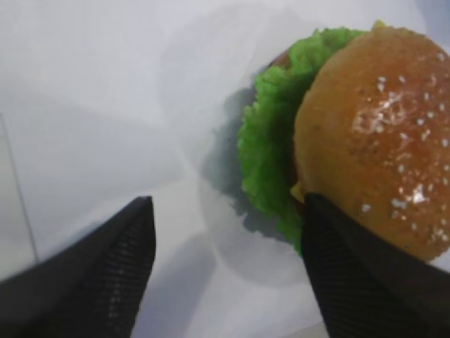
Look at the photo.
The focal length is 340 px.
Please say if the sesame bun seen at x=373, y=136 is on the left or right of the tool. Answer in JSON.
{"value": "right"}
